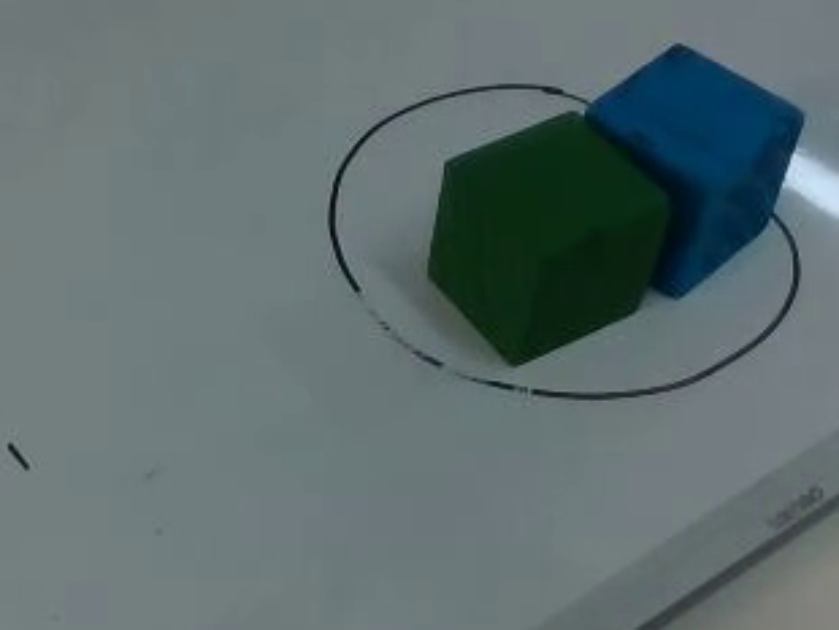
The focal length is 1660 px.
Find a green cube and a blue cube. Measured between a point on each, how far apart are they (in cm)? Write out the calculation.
Green cube: at (548, 239), depth ≈ 48.4 cm
Blue cube: at (710, 158), depth ≈ 50.4 cm
Offset across the image ≈ 5.9 cm
Depth offset = 50.4 - 48.4 = 2.0 cm
Straight-line distance = √(offset across the image² + depth offset²) = √(5.9² + 2.0²) = 6.2 cm
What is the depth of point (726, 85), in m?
0.524
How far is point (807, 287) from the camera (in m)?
0.541
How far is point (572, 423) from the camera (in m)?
0.505
